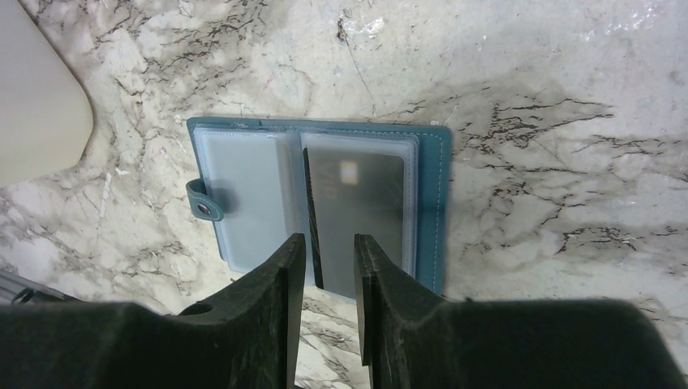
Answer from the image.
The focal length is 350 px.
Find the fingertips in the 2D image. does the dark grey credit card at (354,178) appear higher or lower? higher
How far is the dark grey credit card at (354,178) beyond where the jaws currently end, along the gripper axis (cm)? ~3.3 cm
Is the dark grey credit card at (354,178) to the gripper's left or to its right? right
